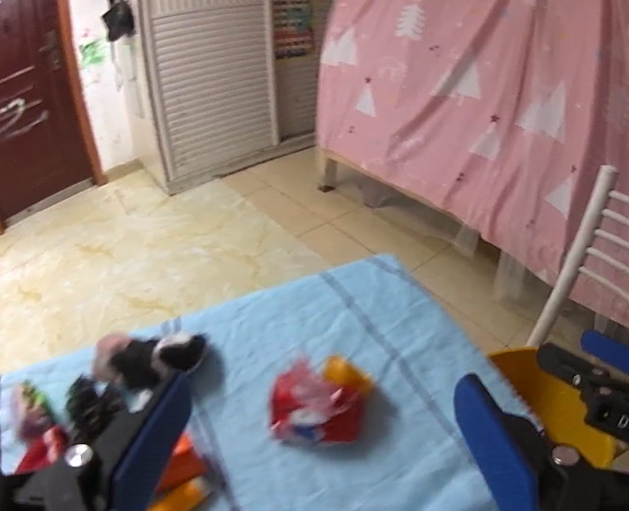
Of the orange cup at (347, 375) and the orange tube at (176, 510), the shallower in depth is the orange tube.
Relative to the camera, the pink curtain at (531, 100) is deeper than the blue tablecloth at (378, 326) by 74.8cm.
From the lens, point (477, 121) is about 124.9cm away.
